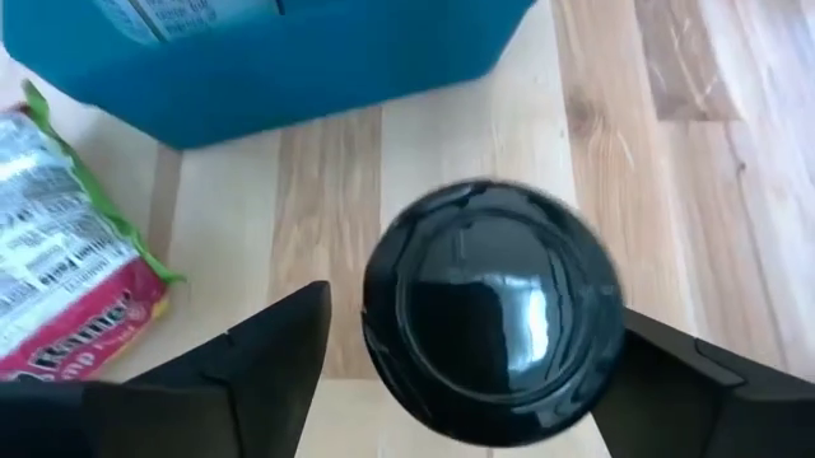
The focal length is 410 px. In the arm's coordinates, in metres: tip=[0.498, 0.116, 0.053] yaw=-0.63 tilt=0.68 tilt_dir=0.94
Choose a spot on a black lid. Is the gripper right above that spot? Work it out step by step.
Black lid: pixel (493, 330)
Spot straight below the gripper: (447, 301)
Offset right in the image: about 0.002 m
Offset up in the image: about -0.012 m
Image right, in the arm's axes = (cos(yaw), sin(yaw)) = (cos(-0.63), sin(-0.63)) = (0.808, -0.589)
Image up, in the arm's axes = (-sin(yaw), cos(yaw)) = (0.589, 0.808)
Move = offset right * image right + offset up * image up = 0.002 * (0.808, -0.589) + (-0.012) * (0.589, 0.808) = (-0.005, -0.011) m
New position = tip + move = (0.498, 0.116) + (-0.005, -0.011) = (0.493, 0.105) m
Distance to move = sqrt((-0.005)^2 + (-0.011)^2) = 0.012 m
Lined up (within 0.02 m)? 0.012 < 0.02, so yes
